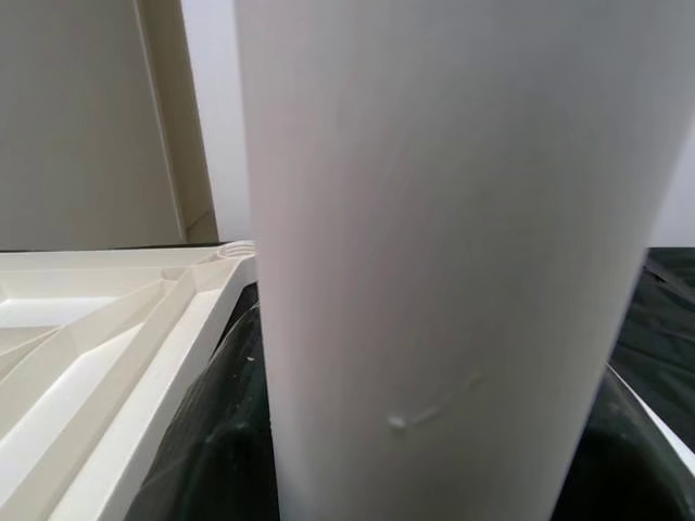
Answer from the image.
Question: Give the depth of pixel 582,327 relative to the camera. [mm]
Answer: 55

Question: What is the depth value of pixel 439,408, in mm?
Answer: 55

Question: Please compute the straight-line distance between pixel 427,442 and pixel 311,301. [mm]
Answer: 24

Question: Q: distance between pixel 582,327 and pixel 523,239, in mm?
Answer: 17

Question: In this picture, how far from the camera is pixel 384,265, in mm?
Answer: 48

Question: Please report the distance between the lens and pixel 311,301. [mm]
Answer: 53

